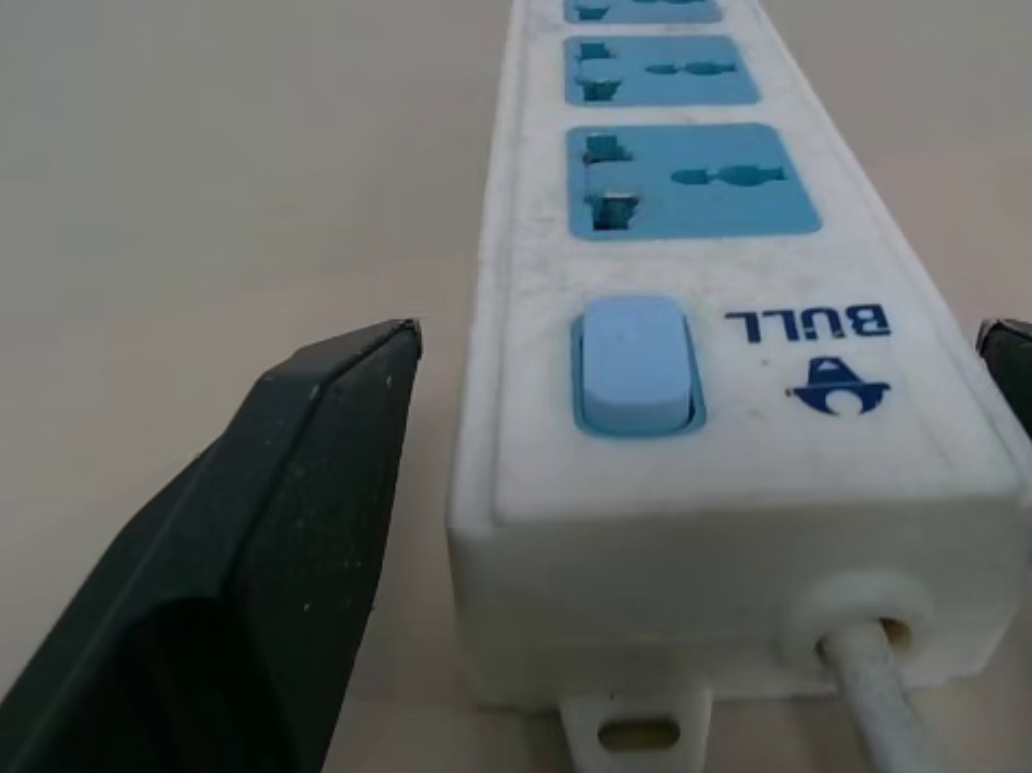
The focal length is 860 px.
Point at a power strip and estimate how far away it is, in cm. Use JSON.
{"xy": [737, 415], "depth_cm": 8.1}
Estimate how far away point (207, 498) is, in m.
0.06
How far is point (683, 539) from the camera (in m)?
0.08
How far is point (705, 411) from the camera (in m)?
0.08
